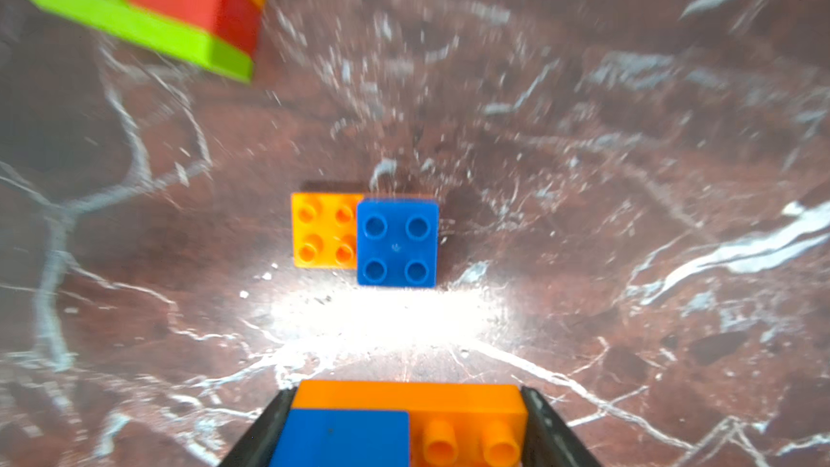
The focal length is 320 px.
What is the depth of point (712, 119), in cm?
14.5
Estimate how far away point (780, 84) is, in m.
0.142
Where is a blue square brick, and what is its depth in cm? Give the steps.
Pixel: (398, 225)
Edges: (396, 286), (397, 199)
Apparent span = √((397 - 396)² + (286 - 199)²) = 87 px
True span ≈ 3.2 cm
Distance = focal length · true span / apparent span = 320 · 3.2 / 87 = 11.8 cm
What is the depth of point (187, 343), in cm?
16.8
